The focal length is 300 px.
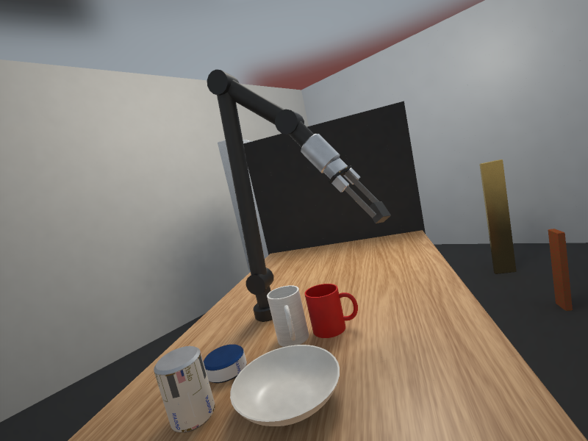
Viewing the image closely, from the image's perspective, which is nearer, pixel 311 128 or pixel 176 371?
pixel 176 371

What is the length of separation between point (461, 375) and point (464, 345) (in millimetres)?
81

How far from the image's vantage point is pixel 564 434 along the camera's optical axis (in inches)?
13.86

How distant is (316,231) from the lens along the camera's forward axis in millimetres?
1518

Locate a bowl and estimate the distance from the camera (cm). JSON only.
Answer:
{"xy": [285, 385], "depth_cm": 53.6}

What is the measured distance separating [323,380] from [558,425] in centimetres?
30.9

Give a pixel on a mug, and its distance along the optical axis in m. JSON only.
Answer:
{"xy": [328, 310], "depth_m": 0.657}

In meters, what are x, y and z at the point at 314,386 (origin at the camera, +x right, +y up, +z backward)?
(0.036, -0.283, -0.517)

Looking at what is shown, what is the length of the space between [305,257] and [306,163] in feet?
1.49

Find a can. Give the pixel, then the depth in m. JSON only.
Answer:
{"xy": [184, 389], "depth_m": 0.472}

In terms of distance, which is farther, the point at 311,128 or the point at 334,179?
the point at 311,128

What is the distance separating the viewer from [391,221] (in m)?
1.42

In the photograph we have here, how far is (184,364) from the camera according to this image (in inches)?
18.73

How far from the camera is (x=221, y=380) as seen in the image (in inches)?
23.05

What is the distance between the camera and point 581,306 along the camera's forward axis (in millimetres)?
1960

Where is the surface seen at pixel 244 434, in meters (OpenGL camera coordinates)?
(-0.074, -0.321, -0.453)

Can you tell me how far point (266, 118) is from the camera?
0.74m

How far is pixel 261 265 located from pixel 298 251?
27.90 inches

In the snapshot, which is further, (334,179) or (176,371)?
(334,179)

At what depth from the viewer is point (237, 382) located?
1.706ft

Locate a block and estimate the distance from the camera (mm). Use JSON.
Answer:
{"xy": [380, 212], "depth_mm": 678}
